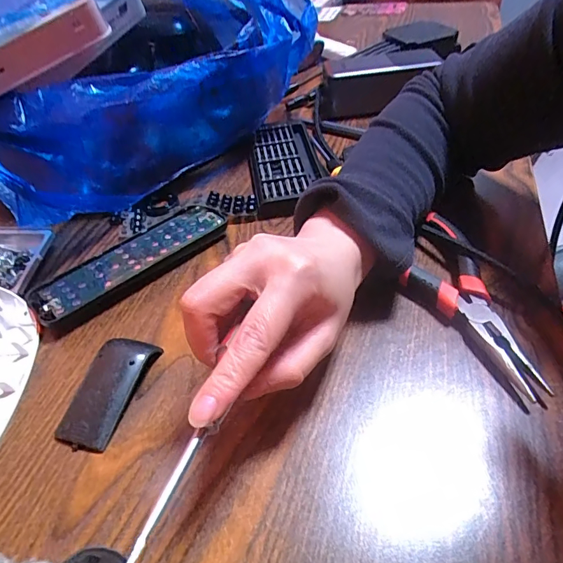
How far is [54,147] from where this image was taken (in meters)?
0.37

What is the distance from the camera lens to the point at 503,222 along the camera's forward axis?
1.110 feet

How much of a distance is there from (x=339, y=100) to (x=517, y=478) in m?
0.40

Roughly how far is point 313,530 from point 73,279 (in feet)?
0.77

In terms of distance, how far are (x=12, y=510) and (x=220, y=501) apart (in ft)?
0.35

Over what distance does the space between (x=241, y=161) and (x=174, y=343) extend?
0.23m

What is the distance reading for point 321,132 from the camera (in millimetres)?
464

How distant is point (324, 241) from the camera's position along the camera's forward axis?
246 millimetres

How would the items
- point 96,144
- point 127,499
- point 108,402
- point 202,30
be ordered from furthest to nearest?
point 202,30 → point 96,144 → point 108,402 → point 127,499

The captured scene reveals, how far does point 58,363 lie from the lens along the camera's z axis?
0.916 feet

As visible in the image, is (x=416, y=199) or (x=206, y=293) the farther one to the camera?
(x=416, y=199)

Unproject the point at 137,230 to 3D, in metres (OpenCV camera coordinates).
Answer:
(-0.125, -0.044, 0.368)

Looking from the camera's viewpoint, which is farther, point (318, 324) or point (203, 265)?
point (203, 265)

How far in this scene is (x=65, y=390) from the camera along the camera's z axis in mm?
262

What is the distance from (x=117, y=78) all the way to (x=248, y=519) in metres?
0.34

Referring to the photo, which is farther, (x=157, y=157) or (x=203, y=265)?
(x=157, y=157)

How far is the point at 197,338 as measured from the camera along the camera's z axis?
19.8 centimetres

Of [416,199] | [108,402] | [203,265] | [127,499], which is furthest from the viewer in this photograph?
[203,265]

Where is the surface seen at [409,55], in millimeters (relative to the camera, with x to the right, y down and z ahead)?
(143, -252, 473)

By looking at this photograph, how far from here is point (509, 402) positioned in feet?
0.77

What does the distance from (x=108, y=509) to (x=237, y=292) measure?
127 mm

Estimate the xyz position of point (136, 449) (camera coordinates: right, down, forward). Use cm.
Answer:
(-7.9, 9.2, 23.3)

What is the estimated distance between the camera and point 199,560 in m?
0.19
